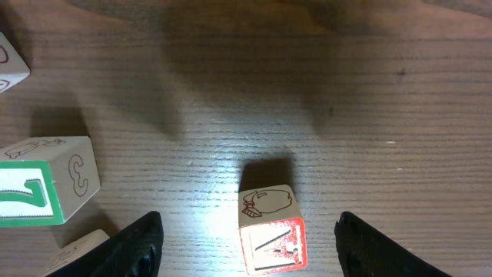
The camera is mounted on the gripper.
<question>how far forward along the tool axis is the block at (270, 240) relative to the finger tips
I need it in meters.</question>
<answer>0.007</answer>
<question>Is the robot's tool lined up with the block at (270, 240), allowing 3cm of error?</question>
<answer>yes</answer>
